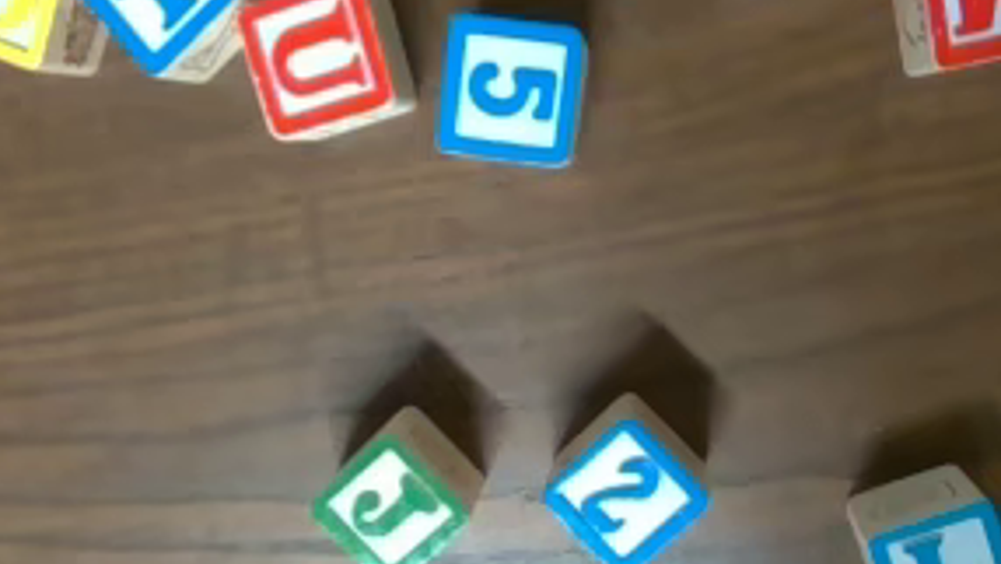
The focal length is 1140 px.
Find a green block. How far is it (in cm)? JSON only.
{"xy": [390, 509], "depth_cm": 27.8}
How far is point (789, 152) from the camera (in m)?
0.277
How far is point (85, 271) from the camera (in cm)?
30.4
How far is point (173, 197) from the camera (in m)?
0.296
